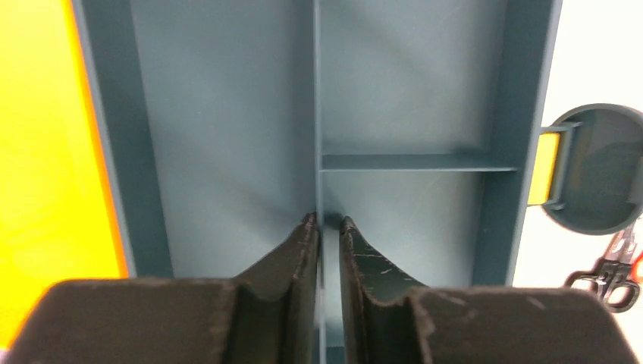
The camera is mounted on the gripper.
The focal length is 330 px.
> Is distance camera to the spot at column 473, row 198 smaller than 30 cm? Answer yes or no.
Yes
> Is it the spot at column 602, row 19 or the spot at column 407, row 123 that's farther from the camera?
The spot at column 602, row 19
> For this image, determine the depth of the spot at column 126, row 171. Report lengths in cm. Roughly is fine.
~13 cm
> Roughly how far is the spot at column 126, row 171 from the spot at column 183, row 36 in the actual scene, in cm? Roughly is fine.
~6 cm
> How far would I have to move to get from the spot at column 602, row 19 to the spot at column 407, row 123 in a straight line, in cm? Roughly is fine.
~19 cm
